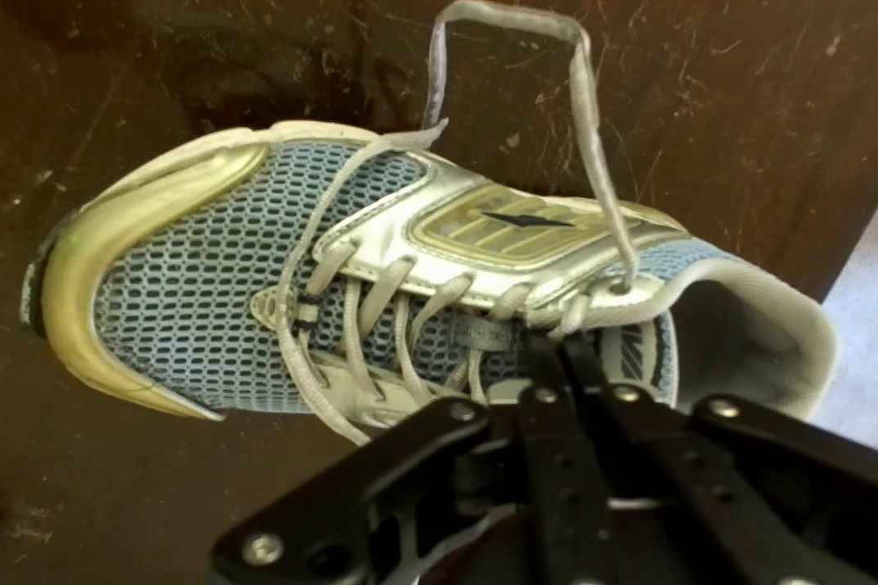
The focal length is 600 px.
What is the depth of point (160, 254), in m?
0.17
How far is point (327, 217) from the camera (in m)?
0.18
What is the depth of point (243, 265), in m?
0.18
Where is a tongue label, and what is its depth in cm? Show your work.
Location: (479, 334)
Edge pixels: (452, 328), (515, 339)
Span in the image = sqrt((515 - 452)**2 + (339 - 328)**2) = 64 px
Real span ~ 1.8 cm
Distance = focal length * real span / span in the image = 600 * 1.8 / 64 = 16.9 cm
